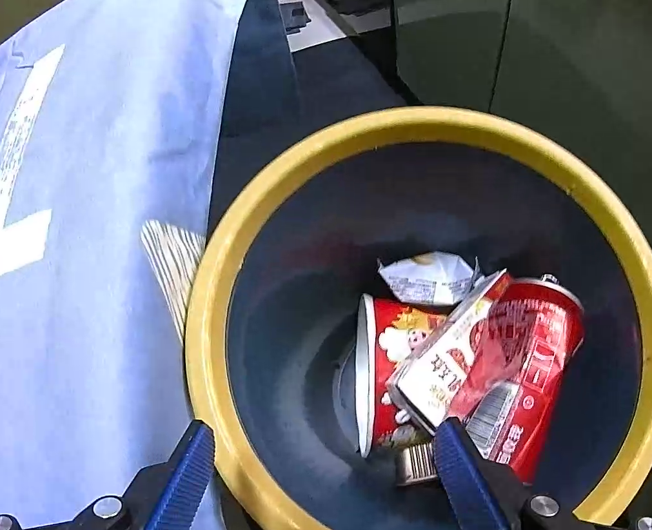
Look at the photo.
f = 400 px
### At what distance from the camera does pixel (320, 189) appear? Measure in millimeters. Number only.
219

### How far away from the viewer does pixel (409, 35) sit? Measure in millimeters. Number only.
862

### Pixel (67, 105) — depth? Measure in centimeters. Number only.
19.6

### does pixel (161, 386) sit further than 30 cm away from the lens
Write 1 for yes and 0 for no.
0

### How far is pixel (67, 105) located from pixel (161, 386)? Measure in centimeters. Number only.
18.8

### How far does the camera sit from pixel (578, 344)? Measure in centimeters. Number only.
18.5

